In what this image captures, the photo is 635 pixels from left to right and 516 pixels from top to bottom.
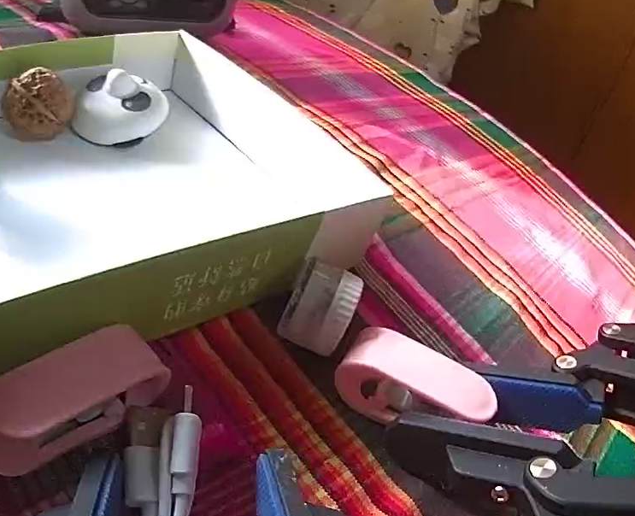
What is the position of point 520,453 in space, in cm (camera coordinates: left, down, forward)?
(-5.5, 4.7, 12.3)

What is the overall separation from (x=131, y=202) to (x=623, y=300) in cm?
28.0

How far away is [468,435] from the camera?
130 millimetres

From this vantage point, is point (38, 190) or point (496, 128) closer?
point (38, 190)

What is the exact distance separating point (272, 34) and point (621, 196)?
798 millimetres

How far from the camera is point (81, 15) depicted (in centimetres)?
28.4

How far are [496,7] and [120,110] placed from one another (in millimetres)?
967

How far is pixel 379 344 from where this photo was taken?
15.2cm

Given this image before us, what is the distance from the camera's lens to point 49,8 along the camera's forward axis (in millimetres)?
310

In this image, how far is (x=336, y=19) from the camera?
29.78 inches

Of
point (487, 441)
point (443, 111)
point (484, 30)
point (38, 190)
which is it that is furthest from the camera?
point (484, 30)

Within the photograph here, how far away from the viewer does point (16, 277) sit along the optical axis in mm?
143

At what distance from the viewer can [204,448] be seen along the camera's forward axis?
0.420 feet

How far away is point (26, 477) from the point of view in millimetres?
103

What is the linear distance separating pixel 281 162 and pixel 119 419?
0.13 meters

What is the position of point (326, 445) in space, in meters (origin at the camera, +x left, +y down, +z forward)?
(-0.004, 0.052, 0.142)

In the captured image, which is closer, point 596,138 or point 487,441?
point 487,441

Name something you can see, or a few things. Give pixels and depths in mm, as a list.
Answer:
- white rounded gadget (120,109): 203 mm
